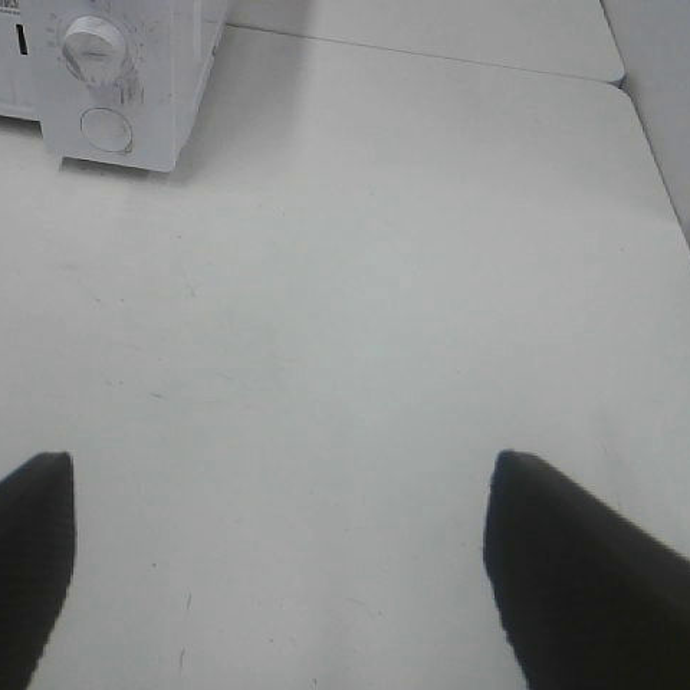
**Question:** Q: how far are the fingertips from the round button at x=107, y=130?
**Answer:** roughly 423 mm

